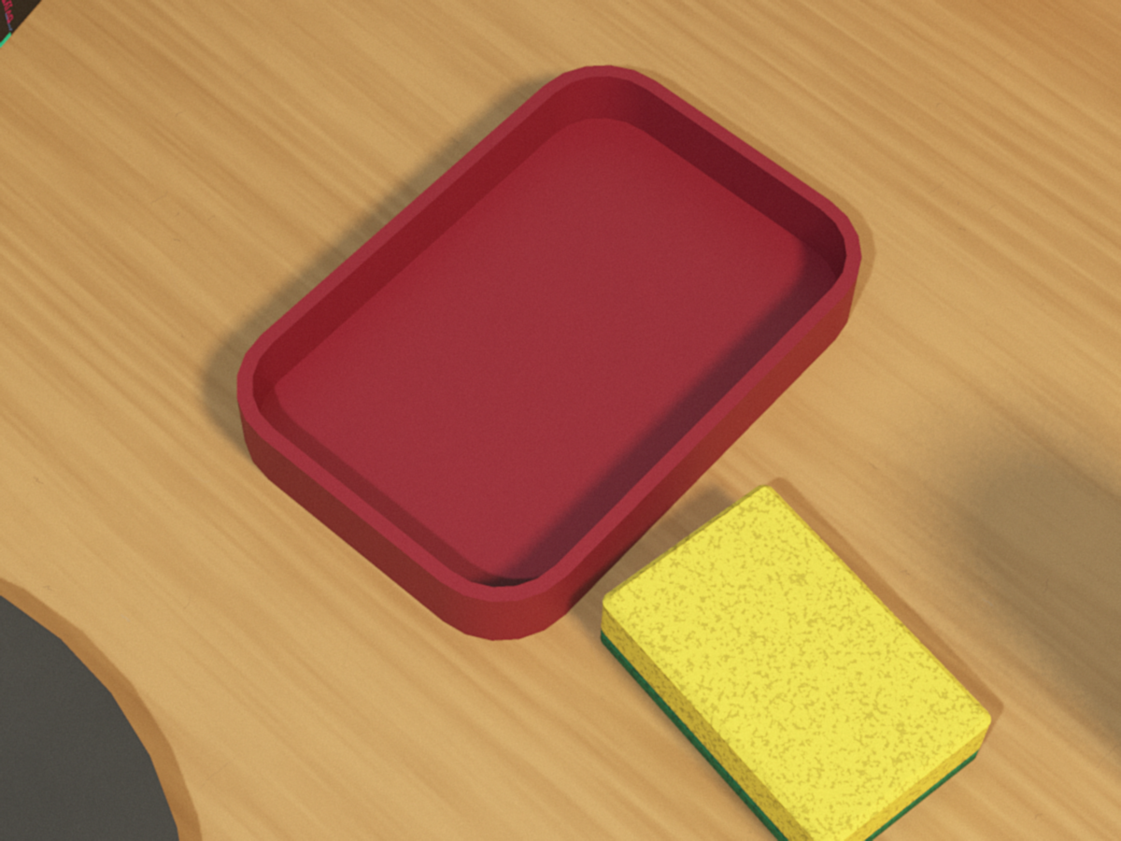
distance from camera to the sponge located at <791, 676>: 631 mm
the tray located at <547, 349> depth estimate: 708 mm
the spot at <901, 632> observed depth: 638 mm
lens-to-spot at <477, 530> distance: 677 mm
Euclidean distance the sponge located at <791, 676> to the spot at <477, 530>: 101 mm
